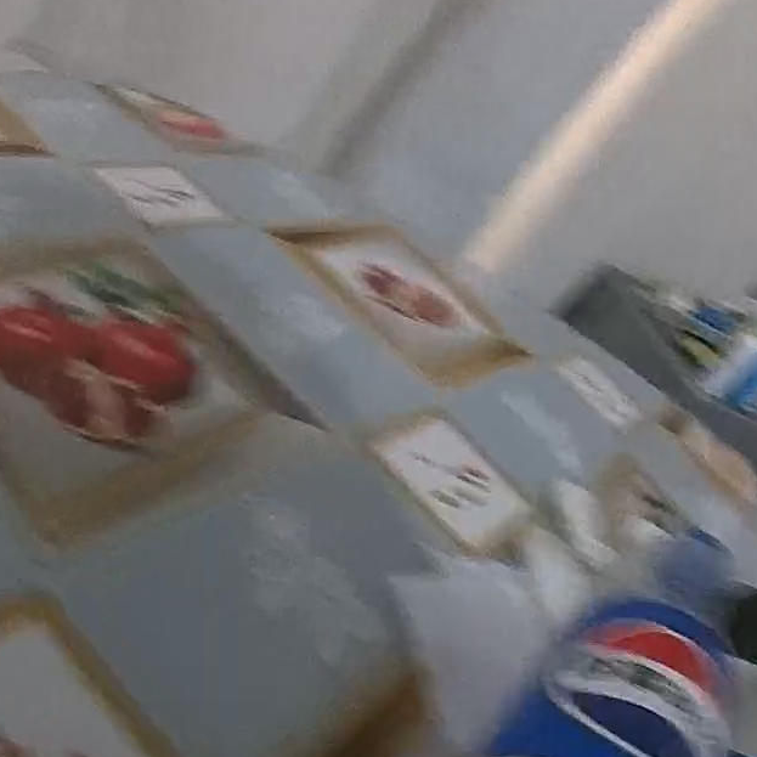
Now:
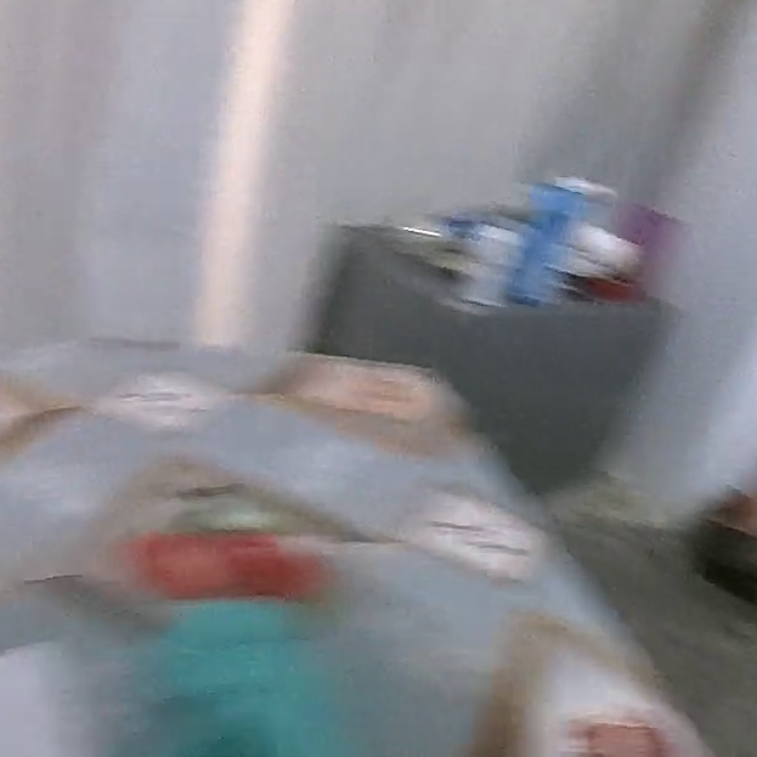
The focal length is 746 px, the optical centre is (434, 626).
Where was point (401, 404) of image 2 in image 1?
[744, 487]
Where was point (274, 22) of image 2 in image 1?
[652, 61]
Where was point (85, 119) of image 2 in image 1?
[451, 51]
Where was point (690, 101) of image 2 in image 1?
out of view
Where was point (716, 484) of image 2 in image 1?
out of view
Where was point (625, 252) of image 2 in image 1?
out of view
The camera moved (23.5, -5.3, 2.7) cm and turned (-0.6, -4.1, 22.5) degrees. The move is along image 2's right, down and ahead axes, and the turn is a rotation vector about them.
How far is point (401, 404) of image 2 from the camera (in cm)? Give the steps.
Match in image 1: (744, 487)
Lens distortion: too large to triangulate
Estimated depth ≈ 48.4 cm
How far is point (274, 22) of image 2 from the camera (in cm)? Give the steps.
Match in image 1: (652, 61)
Lens distortion: too large to triangulate
Estimated depth ≈ 70.6 cm
